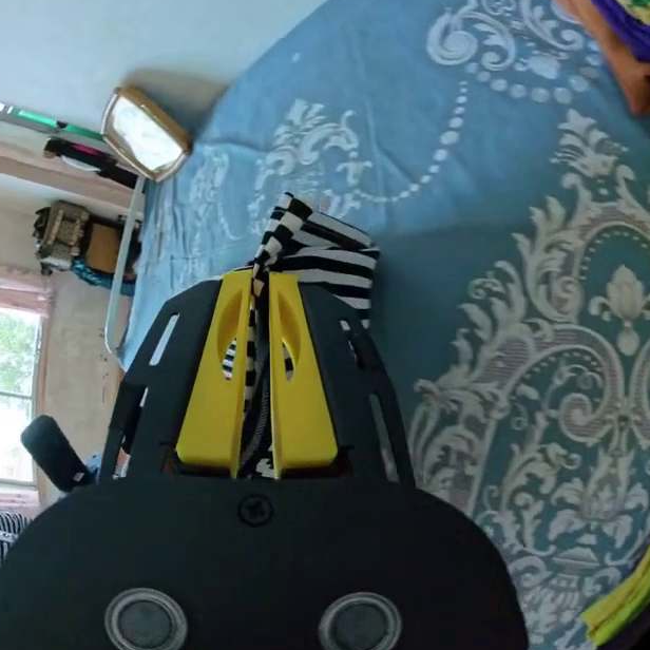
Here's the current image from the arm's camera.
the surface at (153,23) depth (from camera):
51 centimeters
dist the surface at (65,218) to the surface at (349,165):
316 centimeters
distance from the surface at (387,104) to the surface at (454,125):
14 centimeters
